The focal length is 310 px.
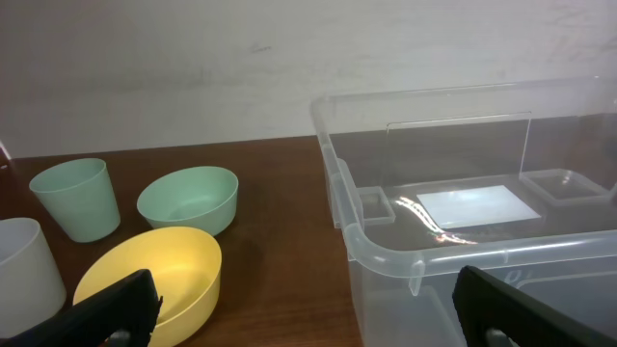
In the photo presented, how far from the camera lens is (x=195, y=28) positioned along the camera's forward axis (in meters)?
0.523

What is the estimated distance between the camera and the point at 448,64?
577 mm

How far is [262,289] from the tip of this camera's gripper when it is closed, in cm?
22.6

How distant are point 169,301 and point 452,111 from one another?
38.3 centimetres

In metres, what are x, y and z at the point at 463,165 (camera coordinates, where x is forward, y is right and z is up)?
(0.432, 0.213, 0.012)

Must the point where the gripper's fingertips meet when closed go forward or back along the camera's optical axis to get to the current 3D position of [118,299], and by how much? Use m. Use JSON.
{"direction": "back", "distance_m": 0.019}

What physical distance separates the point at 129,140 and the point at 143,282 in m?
0.613

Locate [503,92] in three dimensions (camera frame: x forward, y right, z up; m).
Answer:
(0.383, 0.240, 0.102)

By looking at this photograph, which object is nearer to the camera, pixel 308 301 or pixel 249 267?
pixel 308 301

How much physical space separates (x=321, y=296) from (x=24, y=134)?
2.184 feet

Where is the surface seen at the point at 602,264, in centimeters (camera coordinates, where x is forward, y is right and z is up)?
(17.9, 16.9, -5.2)

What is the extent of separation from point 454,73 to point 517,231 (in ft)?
1.150

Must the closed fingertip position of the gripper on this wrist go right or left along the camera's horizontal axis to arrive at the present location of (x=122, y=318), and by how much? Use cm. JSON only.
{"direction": "left", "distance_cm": 4.6}

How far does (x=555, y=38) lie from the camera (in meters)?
0.567

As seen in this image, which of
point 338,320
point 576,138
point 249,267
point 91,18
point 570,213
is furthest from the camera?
point 91,18

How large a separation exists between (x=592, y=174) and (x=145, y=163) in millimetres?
685

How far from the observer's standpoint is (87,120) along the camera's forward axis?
588 millimetres

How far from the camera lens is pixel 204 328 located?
0.883ft

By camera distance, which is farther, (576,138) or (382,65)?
(382,65)

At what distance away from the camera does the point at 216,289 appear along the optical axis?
0.267m

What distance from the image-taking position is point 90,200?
1.160 ft

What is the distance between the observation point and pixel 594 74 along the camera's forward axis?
603mm

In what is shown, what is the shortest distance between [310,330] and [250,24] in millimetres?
475

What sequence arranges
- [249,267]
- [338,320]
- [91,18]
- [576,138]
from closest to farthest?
[338,320] → [249,267] → [576,138] → [91,18]

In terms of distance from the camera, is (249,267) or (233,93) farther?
(233,93)

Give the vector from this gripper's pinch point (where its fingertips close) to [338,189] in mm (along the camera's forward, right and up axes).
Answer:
(107, 20, 24)

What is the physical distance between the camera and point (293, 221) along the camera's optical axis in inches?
15.47
